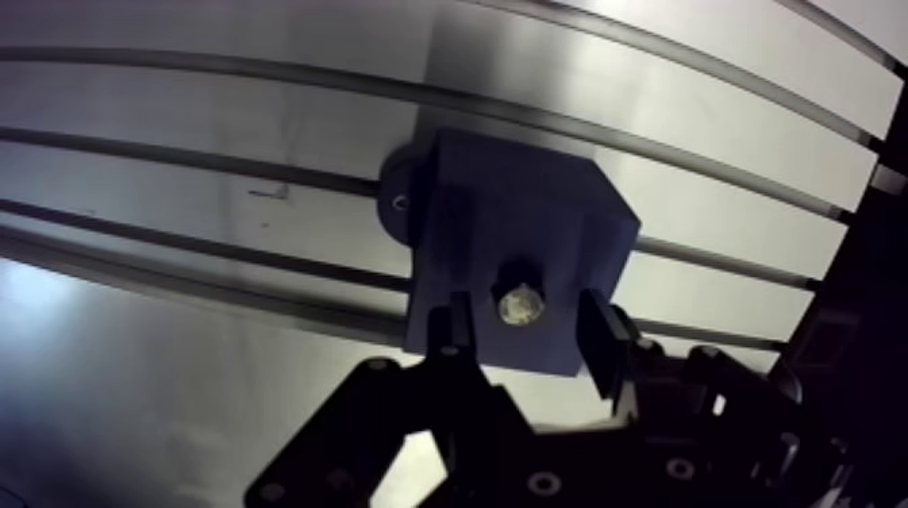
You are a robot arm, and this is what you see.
How wide is the bolt near column 516, row 303, for grasping purposes, in mm? Leave out the unit.
16
What's the range from the camera to the blue block near column 520, row 216, in mm? Leave out the unit.
173
Checking: how far is the bolt near column 516, row 303 from my camera right now, in mm? Leave out the unit.
179
